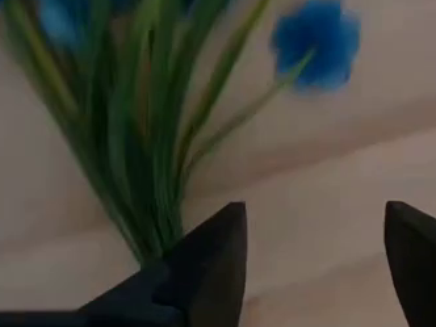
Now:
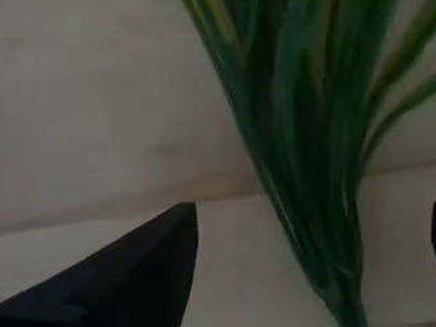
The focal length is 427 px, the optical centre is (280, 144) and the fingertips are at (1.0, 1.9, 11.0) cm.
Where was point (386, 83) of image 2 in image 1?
[190, 136]
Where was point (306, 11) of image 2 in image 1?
[127, 88]
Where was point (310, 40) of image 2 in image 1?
[132, 108]
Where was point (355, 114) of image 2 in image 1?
[170, 157]
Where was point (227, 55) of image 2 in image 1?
[74, 126]
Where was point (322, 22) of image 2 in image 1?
[139, 98]
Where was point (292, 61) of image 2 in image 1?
[122, 127]
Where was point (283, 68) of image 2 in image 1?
[114, 130]
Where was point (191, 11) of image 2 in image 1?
[40, 95]
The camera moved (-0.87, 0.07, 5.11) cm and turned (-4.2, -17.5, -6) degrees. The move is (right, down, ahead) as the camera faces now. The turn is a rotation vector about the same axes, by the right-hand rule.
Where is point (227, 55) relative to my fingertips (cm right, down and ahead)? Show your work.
In image 1: (74, 126)
Lens distortion: small
Corrected for the turn = (74, 126) rotated by (4.2, 17.5, 6) degrees = (221, 84)
Disparity in y = 84 - 55 = 29 px
Pixels from centre = 84 - 144 = -60 px
Depth = (focal length * move down - pixels from centre * move ahead) / disparity = (427 * 0.07 - (-60) * 5.11) / 29 = (29.89 - (-306.6)) / 29 = 336.49 / 29 = 11.6 cm
Right of the camera = (x - centre x) * depth / focal length = (227 - 280) * 11.6 / 427 = -1.4 cm
Down from the camera = (y - centre y) * depth / focal length = (55 - 144) * 11.6 / 427 = -2.4 cm
Offset = (right, down, depth) - fingertips = (-1.4, -2.4, 11.6) - (1.0, 1.9, 11.0) = (-2.4, -4.3, 0.6) cm
Between the fingers? no
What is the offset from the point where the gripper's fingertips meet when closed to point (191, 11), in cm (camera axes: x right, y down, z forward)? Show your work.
In image 1: (40, 95)
Lens distortion: small
Corrected for the turn = (40, 95) rotated by (4.2, 17.5, 6) degrees = (196, 54)
Disparity in y = 54 - 11 = 43 px
Pixels from centre = 54 - 144 = -90 px
Depth = (focal length * move down - pixels from centre * move ahead) / disparity = (427 * 0.07 - (-90) * 5.11) / 43 = (29.89 - (-459.9)) / 43 = 489.79 / 43 = 11.4 cm
Right of the camera = (x - centre x) * depth / focal length = (191 - 280) * 11.4 / 427 = -2.4 cm
Down from the camera = (y - centre y) * depth / focal length = (11 - 144) * 11.4 / 427 = -3.6 cm
Offset = (right, down, depth) - fingertips = (-2.4, -3.6, 11.4) - (1.0, 1.9, 11.0) = (-3.4, -5.5, 0.4) cm
Between the fingers? no
